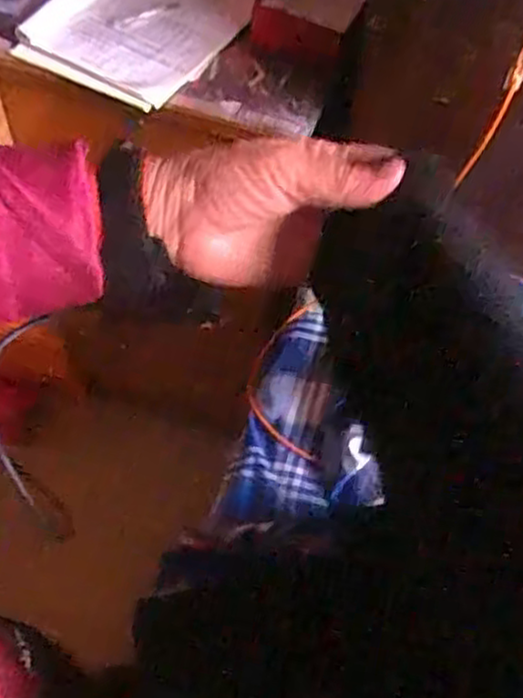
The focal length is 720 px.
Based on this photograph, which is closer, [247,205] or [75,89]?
[247,205]

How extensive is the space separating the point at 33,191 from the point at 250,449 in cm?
48.2

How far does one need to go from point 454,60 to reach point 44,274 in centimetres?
58.8

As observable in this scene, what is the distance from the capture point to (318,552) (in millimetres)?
702

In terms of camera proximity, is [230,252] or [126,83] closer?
[230,252]

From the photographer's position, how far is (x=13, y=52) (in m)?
0.855

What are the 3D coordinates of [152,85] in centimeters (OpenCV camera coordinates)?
(-11.7, -27.8, 81.0)

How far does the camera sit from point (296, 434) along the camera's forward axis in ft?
2.694

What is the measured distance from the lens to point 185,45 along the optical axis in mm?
855

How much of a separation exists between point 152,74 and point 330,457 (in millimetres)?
468

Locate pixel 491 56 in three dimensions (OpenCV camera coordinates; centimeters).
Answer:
(23.1, -29.0, 76.2)

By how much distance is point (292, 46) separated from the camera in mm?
868

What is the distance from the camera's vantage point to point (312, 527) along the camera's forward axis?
0.720 metres

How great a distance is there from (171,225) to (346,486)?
461 millimetres

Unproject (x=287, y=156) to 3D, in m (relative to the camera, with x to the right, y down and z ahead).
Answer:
(0.012, -0.087, 0.343)

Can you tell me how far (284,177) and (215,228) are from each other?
0.041 meters

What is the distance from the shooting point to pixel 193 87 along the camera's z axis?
823 millimetres

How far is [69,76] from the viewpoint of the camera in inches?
32.83

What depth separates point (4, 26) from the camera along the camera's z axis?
2.942ft

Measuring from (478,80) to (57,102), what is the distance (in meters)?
0.470

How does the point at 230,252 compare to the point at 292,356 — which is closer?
the point at 230,252
